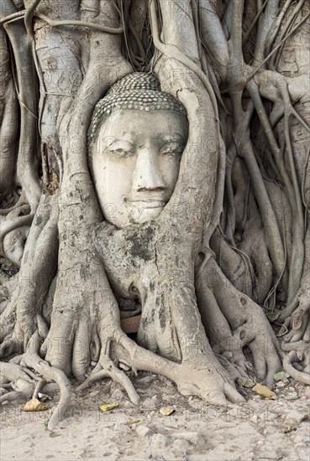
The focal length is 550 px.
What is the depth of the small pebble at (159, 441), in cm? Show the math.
Opposite edges: (151, 440), (168, 440)
Real size ≈ 7.0 cm
Size in pixels = 168 - 151 = 17 px
Depth = focal length * real size / size in pixels = 550 * 7.0 / 17 = 226.5 cm
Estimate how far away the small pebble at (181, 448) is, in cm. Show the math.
Opposite edges: (182, 439), (182, 459)
Real size ≈ 8.4 cm
Size in pixels = 459 - 439 = 20 px
Depth = focal length * real size / size in pixels = 550 * 8.4 / 20 = 231.0 cm
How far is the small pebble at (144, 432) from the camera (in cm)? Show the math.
Opposite edges: (135, 431), (151, 431)
Real size ≈ 6.8 cm
Size in pixels = 151 - 135 = 16 px
Depth = focal length * real size / size in pixels = 550 * 6.8 / 16 = 233.8 cm
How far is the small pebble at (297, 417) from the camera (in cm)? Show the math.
Opposite edges: (285, 416), (307, 416)
Real size ≈ 9.9 cm
Size in pixels = 307 - 285 = 22 px
Depth = focal length * real size / size in pixels = 550 * 9.9 / 22 = 247.5 cm
